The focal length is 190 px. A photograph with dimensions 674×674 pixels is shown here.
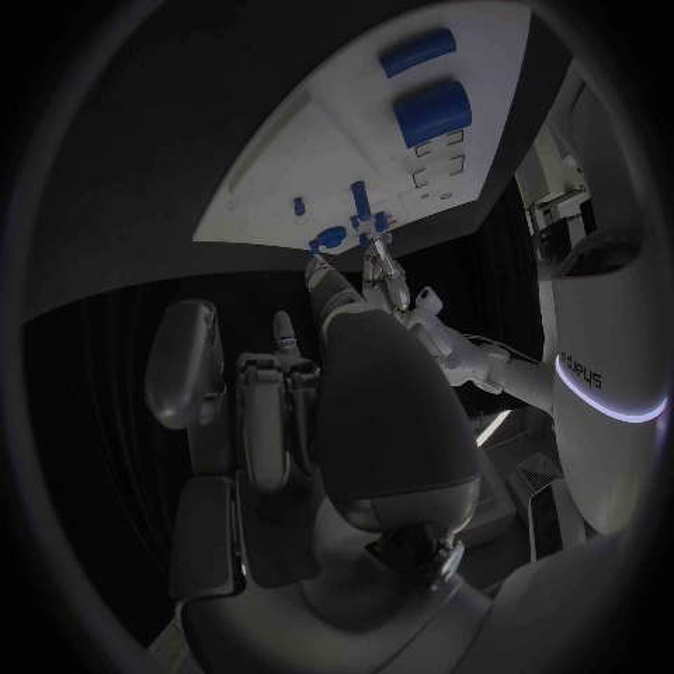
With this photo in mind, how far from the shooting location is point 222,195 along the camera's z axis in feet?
0.546

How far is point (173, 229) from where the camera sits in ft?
0.595

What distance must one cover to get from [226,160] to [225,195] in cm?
4.1

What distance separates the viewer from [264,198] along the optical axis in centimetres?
18.1

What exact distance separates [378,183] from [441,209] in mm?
235

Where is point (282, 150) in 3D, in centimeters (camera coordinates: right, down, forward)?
(-4.1, -12.4, 12.7)

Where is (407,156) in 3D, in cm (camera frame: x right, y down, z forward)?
(9.1, -17.1, 17.7)

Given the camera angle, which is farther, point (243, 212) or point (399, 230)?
point (399, 230)

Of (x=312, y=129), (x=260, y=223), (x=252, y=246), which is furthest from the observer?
(x=252, y=246)

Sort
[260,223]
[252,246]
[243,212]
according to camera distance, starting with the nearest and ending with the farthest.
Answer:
[243,212] < [260,223] < [252,246]

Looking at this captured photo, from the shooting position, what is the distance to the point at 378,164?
190mm

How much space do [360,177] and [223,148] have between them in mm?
148

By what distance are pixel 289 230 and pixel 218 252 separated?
13.4cm

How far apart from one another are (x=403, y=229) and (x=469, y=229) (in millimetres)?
325

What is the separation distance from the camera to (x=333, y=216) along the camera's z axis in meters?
0.304

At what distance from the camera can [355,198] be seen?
0.203 m

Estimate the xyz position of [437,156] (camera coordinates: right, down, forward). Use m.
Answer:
(0.119, -0.162, 0.157)

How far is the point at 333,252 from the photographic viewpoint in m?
0.498

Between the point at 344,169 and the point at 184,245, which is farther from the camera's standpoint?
the point at 184,245

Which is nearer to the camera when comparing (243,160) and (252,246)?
(243,160)

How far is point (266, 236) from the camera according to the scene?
298 millimetres

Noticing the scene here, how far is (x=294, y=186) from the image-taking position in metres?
0.178

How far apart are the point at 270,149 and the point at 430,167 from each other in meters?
0.181
